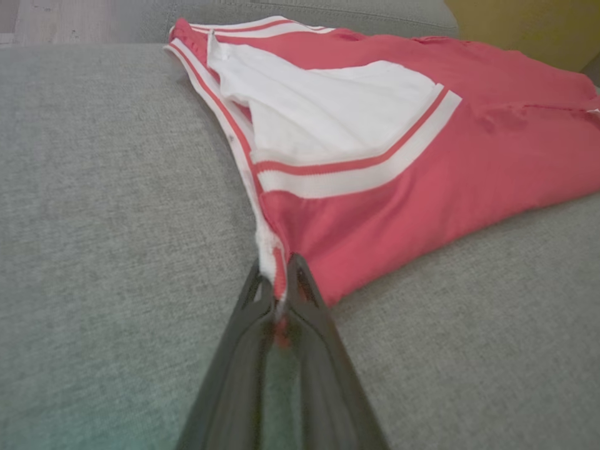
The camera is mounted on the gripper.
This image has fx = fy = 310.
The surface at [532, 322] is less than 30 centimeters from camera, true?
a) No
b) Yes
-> b
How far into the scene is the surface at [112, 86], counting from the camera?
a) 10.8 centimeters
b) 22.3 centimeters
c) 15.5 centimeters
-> c
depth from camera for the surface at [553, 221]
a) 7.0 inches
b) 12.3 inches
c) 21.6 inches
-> a
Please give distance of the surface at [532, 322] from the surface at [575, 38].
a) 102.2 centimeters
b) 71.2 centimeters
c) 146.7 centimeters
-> b
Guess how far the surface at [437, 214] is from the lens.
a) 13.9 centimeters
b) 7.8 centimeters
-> a
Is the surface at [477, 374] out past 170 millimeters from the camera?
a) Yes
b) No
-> b
